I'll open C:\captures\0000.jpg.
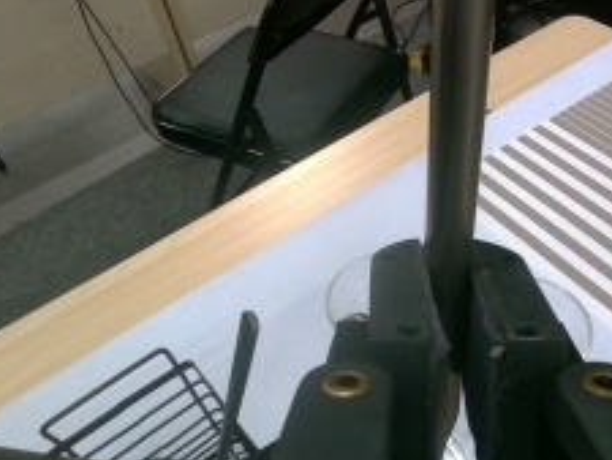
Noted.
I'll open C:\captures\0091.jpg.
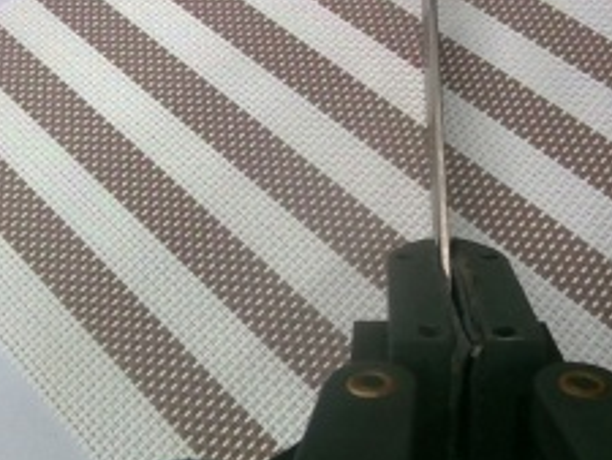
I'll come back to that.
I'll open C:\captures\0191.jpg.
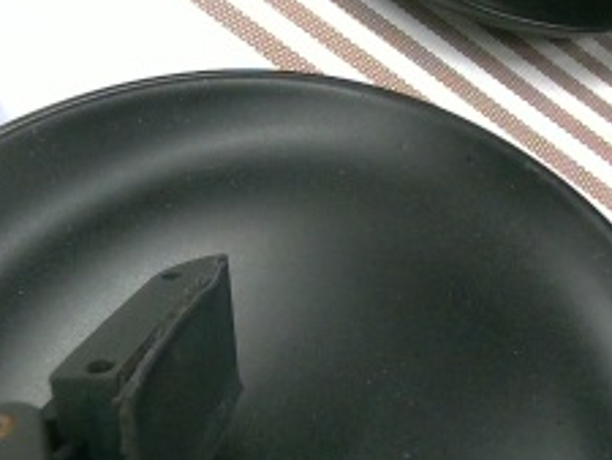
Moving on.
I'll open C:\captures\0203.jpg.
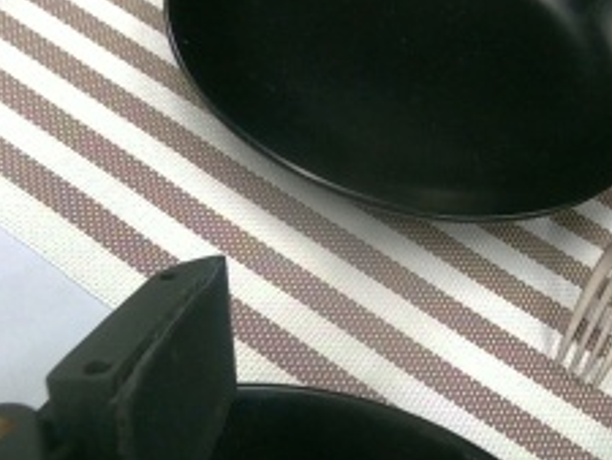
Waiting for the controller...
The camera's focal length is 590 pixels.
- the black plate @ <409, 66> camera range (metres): 0.26
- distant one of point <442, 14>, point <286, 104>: point <442, 14>
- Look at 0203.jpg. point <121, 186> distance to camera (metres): 0.22
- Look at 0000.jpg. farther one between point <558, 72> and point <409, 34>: point <409, 34>
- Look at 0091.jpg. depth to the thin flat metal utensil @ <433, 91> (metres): 0.13
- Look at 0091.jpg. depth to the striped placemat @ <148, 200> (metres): 0.14
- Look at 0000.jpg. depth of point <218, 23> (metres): 1.69
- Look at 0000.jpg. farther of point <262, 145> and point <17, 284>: point <17, 284>
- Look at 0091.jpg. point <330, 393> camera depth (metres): 0.07
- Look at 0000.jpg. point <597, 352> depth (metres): 0.40
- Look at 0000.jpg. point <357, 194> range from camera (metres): 0.55
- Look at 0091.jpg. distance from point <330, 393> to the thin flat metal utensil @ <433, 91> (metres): 0.08
